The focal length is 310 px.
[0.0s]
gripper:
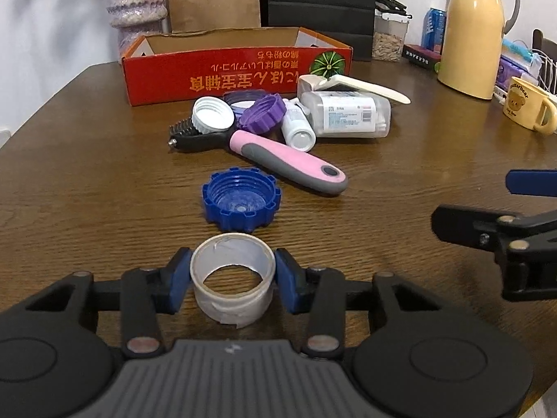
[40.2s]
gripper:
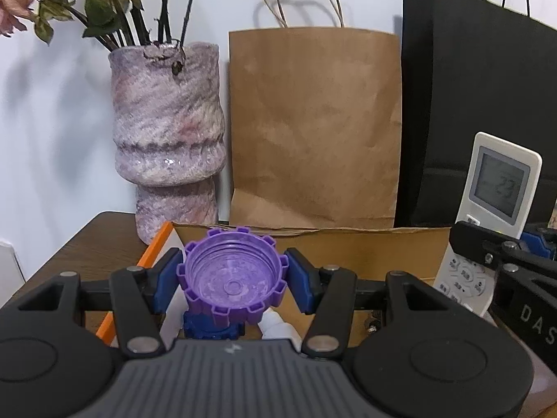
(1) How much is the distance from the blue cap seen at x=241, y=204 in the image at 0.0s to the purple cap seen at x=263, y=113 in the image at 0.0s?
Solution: 0.121 meters.
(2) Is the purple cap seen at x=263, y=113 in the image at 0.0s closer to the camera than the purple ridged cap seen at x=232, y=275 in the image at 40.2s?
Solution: No.
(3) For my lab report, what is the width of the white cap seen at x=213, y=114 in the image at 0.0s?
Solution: 0.042 meters.
